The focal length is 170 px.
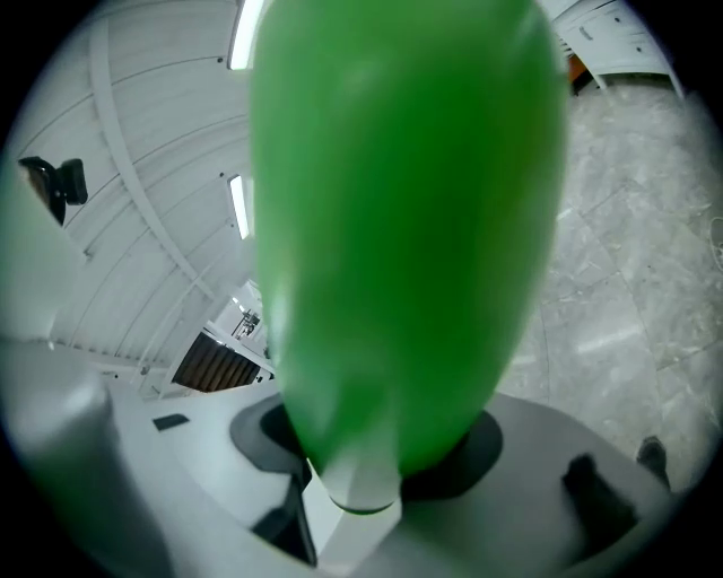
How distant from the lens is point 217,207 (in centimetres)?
197.9

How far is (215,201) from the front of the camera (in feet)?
6.119

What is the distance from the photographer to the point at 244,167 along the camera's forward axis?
6.452 ft

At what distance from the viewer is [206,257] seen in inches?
91.41

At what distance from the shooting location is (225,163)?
1592 millimetres
